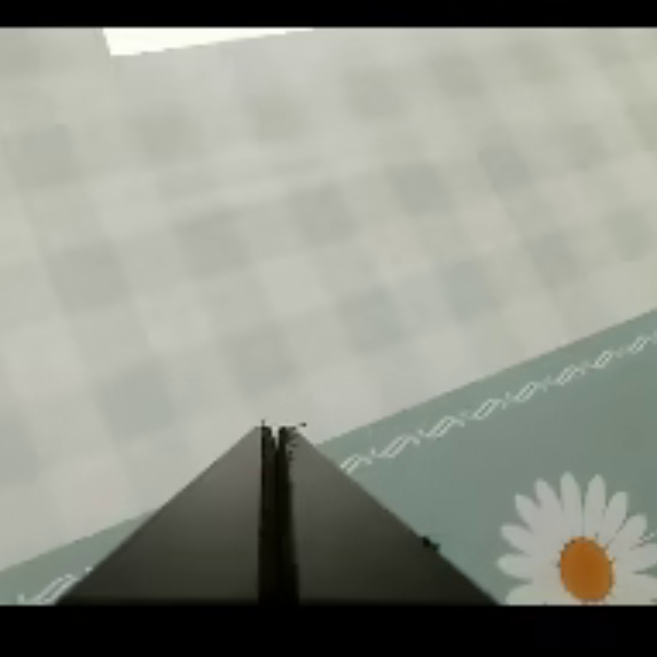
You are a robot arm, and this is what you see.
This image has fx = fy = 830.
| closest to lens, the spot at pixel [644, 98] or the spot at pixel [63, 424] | the spot at pixel [63, 424] |
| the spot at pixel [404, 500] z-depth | 19.0 inches |
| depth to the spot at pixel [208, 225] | 19.6 inches |
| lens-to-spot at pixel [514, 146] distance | 24.0 inches |
